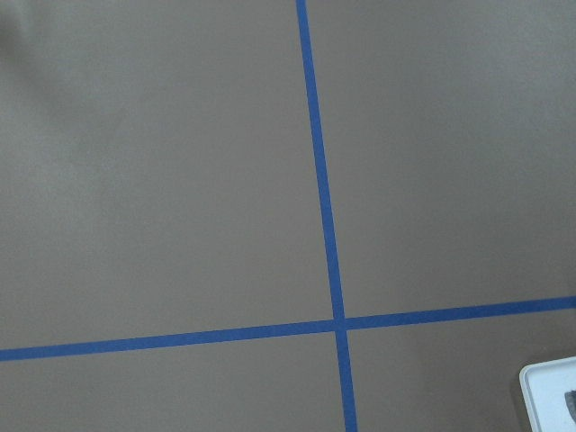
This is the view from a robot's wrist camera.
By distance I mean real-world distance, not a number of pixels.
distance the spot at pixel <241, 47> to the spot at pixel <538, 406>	17 inches
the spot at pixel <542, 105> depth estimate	16 inches
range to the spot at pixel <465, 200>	15 inches
